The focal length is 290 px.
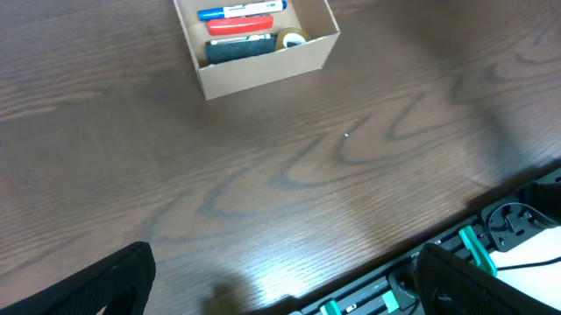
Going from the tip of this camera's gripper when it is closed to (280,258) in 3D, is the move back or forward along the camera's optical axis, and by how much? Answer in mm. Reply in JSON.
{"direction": "forward", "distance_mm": 305}

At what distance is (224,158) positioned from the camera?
1.371 ft

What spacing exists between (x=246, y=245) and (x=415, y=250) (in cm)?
24.4

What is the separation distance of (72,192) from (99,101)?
13.4cm

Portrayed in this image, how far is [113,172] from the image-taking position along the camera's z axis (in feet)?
1.29

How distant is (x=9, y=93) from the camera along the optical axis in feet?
1.30

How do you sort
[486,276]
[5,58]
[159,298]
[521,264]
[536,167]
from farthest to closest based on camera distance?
[536,167] → [521,264] → [5,58] → [159,298] → [486,276]

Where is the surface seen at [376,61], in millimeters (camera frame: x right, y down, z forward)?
(159, -164, 481)

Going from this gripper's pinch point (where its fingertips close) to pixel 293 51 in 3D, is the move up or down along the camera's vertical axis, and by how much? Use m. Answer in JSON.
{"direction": "up", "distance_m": 0.172}

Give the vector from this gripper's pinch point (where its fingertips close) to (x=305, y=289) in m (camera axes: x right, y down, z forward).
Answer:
(0.033, 0.150, 0.301)

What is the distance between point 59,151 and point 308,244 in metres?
0.37

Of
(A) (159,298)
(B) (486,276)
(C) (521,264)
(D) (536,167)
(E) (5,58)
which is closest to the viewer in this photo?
(B) (486,276)

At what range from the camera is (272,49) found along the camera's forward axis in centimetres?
42.8

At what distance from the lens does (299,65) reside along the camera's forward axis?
0.42 metres

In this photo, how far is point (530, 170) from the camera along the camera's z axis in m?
0.48

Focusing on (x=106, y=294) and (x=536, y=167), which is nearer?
(x=106, y=294)

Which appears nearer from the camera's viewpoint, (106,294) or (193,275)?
(106,294)

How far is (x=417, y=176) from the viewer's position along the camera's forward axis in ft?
1.48

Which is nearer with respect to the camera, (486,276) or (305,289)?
(486,276)

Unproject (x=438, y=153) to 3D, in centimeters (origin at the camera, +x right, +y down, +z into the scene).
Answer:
(25.6, -0.7, 46.4)

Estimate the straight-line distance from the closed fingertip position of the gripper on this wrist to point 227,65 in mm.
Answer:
294

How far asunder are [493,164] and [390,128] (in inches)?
7.47

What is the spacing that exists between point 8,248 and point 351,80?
1.753 ft

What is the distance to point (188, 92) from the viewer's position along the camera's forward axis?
16.92 inches

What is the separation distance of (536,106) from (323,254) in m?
0.47

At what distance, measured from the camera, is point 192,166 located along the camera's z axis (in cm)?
41.0

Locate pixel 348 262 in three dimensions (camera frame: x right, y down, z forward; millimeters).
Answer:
(95, 152, 411)
